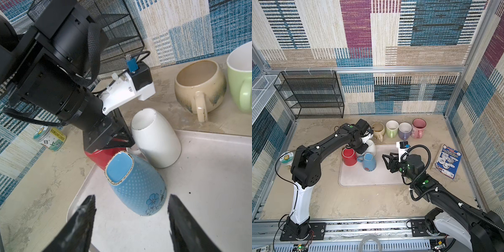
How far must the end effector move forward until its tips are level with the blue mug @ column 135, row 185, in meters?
Close to 0.093 metres.

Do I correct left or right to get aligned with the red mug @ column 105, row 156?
That's left.

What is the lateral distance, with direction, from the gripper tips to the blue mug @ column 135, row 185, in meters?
Just about 0.005 metres to the right.

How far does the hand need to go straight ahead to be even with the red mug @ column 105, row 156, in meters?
0.190 metres forward.

